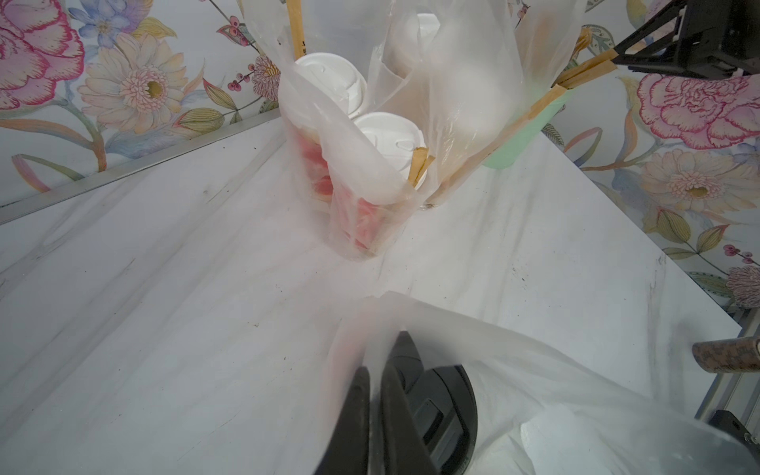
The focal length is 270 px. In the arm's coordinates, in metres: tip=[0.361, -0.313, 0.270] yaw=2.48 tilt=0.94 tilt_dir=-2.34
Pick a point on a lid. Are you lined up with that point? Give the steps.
Lid: at (328, 70)
Where the gripper would land if lowered straight down: (345, 377)
Offset right in the image ≈ -0.037 m
Offset up in the image ≈ 0.250 m
Image right, in the arm's axes = (cos(yaw), sin(yaw)) = (cos(2.48), sin(2.48)) = (-0.789, 0.614)
Image up, in the arm's axes = (-sin(yaw), cos(yaw)) = (-0.614, -0.789)
Move = offset right * image right + offset up * image up = -0.037 * (-0.789, 0.614) + 0.250 * (-0.614, -0.789) = (-0.124, -0.220) m
New position = tip + move = (0.361, -0.313) + (-0.124, -0.220) = (0.237, -0.533) m
Length of the move = sqrt((-0.124)^2 + (-0.220)^2) = 0.253 m
Lined up (within 0.02 m)? 0.253 >= 0.02, so no
